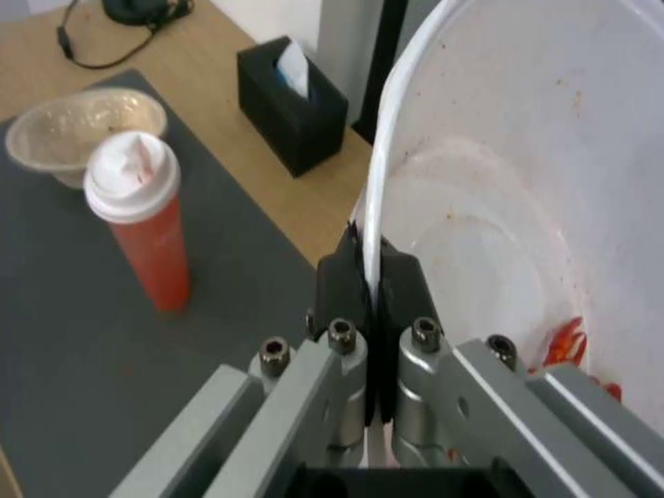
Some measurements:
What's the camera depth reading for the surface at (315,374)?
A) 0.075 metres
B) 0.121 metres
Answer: A)
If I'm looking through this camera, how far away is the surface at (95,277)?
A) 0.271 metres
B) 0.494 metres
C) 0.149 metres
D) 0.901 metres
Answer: B)
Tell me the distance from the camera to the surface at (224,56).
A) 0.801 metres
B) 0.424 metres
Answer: A)
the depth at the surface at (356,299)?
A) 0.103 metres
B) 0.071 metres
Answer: A)
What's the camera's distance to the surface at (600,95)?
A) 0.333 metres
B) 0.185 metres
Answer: B)
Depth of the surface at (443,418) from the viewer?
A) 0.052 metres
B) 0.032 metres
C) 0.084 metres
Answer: C)
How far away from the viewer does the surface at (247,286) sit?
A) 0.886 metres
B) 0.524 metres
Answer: B)
